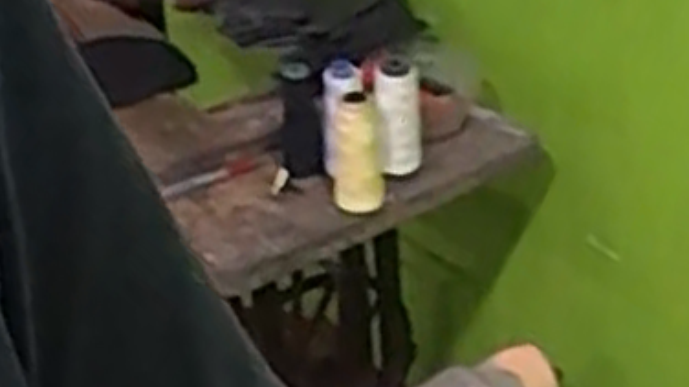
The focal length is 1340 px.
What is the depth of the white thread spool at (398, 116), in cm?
127.7
